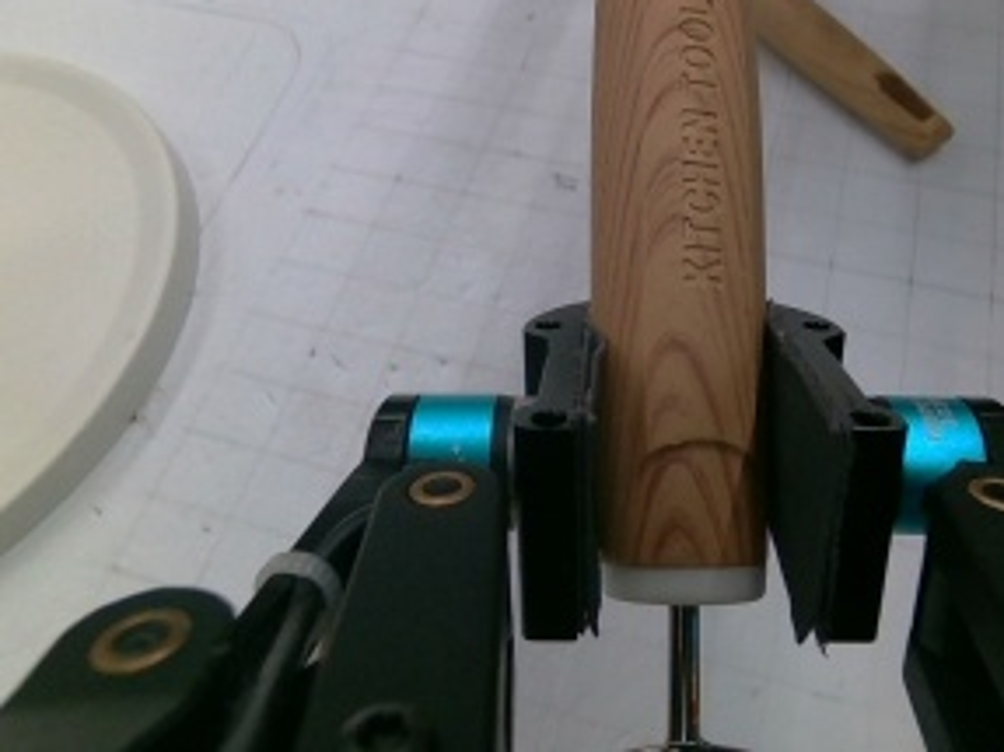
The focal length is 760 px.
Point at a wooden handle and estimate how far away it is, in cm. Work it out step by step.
Location: (676, 106)
Opposite edges: (592, 258), (760, 258)
Apparent size = 760 - 592 = 168 px
Physical size ~ 1.9 cm
Depth = focal length * physical size / apparent size = 760 * 1.9 / 168 = 8.6 cm
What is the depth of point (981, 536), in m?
0.061
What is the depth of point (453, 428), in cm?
7.5
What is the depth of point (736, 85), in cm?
8.9
